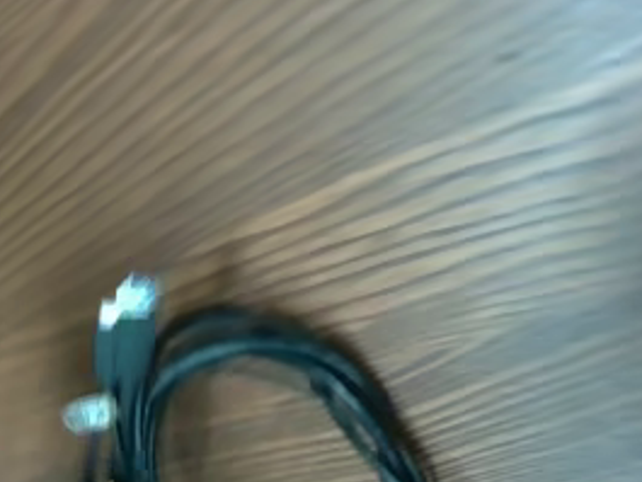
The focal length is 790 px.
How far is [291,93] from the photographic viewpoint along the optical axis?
29.6 centimetres

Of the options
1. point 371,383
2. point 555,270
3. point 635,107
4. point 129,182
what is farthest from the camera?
point 129,182

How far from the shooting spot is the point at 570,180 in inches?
10.18

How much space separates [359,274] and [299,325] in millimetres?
36

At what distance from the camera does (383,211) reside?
0.949 feet

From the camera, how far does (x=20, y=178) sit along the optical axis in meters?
0.364

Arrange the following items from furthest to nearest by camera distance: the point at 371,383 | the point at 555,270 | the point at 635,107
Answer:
the point at 371,383
the point at 555,270
the point at 635,107

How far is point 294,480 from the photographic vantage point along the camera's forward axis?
0.332 m

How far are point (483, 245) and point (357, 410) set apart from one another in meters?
0.081

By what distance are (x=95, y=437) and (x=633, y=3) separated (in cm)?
29.7

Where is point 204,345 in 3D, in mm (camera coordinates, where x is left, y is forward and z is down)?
(49, 332, 44)

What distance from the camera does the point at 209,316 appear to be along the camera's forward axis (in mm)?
333

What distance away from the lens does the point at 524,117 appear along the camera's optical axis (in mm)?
261

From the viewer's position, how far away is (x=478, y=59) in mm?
264

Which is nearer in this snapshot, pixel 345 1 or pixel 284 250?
pixel 345 1

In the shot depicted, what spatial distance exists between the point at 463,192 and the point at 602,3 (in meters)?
0.074

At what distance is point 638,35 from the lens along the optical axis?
24.2cm

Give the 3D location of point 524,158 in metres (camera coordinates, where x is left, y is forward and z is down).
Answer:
(-0.068, 0.264, -0.027)

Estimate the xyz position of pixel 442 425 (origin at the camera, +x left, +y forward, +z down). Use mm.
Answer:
(-46, 296, 70)

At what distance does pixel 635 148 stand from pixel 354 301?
0.113 m

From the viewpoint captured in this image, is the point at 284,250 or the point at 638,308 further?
the point at 284,250

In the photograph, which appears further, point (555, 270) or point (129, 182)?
point (129, 182)

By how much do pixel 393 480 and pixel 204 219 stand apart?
12.8cm
